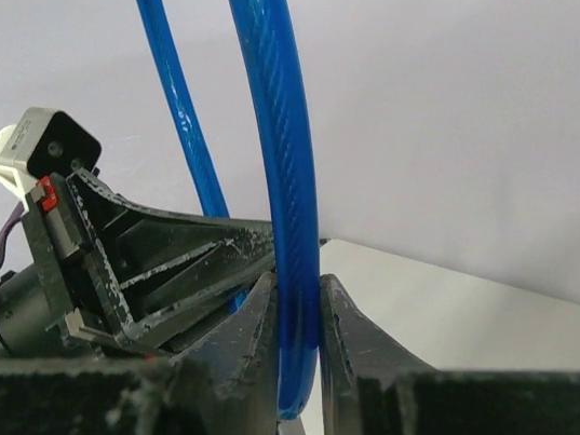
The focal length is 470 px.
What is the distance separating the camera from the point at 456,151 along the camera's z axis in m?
0.73

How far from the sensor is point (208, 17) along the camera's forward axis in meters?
0.77

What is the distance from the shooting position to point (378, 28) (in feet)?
2.42

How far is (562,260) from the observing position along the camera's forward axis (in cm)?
68.8

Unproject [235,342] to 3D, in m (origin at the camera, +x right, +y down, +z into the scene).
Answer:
(-0.010, 0.024, 0.089)

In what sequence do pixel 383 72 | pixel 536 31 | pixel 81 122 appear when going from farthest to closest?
pixel 383 72
pixel 81 122
pixel 536 31

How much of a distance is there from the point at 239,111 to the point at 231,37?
127mm

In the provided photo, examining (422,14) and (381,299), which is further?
(381,299)

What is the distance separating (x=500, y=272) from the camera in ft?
2.51

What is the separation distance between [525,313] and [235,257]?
631 millimetres

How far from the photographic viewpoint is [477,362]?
621mm

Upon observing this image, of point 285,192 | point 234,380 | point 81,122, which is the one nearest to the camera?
point 234,380

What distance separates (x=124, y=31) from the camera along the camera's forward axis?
675 mm

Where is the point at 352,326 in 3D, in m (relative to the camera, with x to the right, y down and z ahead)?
(0.013, 0.023, 0.097)

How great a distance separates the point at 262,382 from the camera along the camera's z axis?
8.4 cm

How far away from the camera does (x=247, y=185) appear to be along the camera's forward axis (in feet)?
2.99

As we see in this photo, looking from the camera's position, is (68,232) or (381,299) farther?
(381,299)

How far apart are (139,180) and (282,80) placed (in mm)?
691

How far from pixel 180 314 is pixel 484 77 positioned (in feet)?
2.01

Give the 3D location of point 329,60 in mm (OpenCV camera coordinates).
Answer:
(71, -276, 824)

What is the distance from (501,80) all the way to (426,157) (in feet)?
0.57

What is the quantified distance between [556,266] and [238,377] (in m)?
0.75

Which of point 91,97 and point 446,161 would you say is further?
point 446,161
